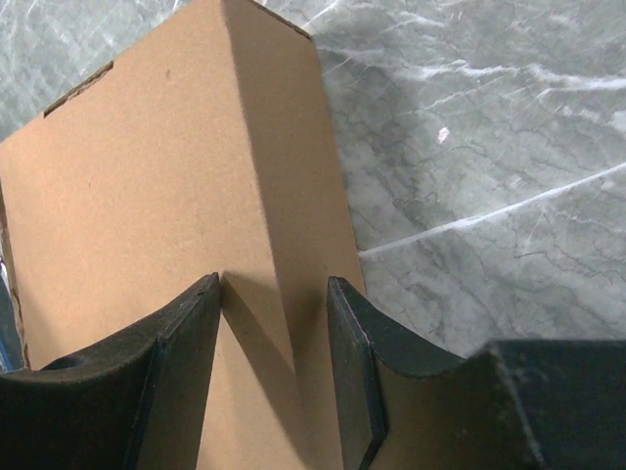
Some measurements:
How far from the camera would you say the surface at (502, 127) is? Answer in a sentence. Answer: The surface at (502, 127) sits about 151 millimetres away.
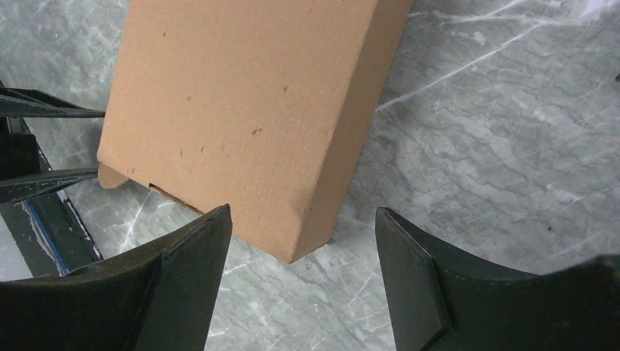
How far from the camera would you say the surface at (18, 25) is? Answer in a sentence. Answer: The surface at (18, 25) sits about 390 millimetres away.
